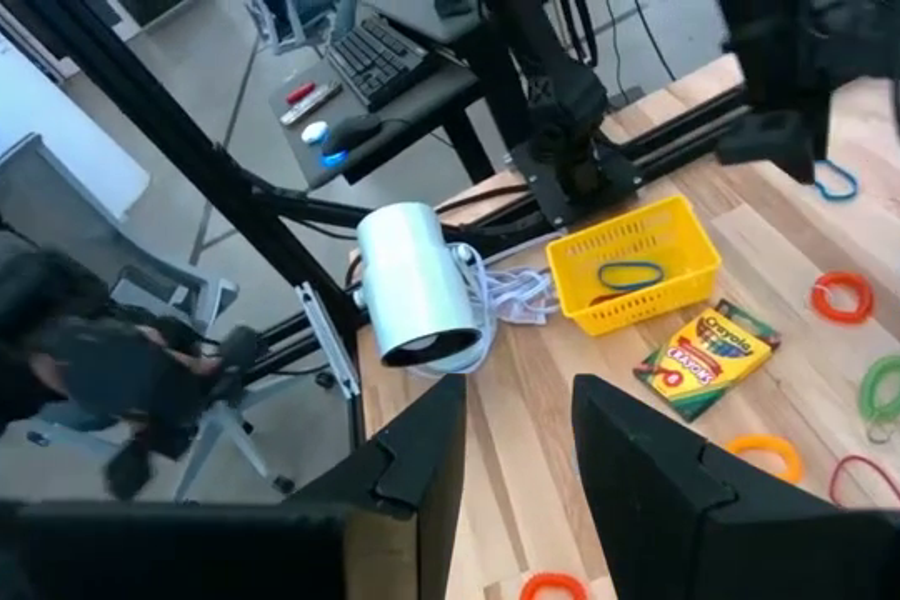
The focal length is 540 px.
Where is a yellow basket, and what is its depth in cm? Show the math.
Location: (632, 259)
Endpoints: (615, 215), (653, 317)
Apparent size = √((653 - 615)² + (317 - 215)²) = 109 px
Actual size ≈ 12.0 cm
Depth = focal length · actual size / apparent size = 540 · 12.0 / 109 = 59.4 cm
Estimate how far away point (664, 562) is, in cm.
6.7
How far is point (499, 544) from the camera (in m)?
0.474
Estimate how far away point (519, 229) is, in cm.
69.1
